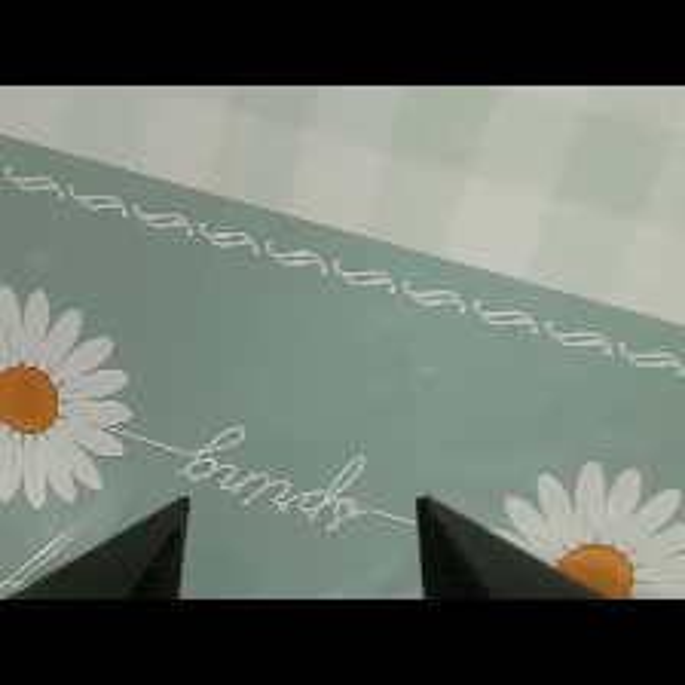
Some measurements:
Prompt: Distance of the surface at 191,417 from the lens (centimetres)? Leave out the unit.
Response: 37.4

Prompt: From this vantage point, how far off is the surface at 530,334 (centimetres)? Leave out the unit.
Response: 33.8

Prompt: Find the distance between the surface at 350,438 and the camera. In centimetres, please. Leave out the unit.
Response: 36.2

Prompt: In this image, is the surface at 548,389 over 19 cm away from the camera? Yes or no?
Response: yes

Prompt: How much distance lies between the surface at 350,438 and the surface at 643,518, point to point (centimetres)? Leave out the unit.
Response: 15.0

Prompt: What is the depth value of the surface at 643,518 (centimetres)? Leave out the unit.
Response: 34.8

